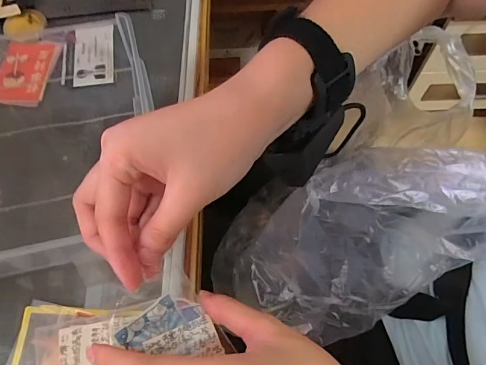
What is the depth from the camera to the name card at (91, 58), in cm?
41.3
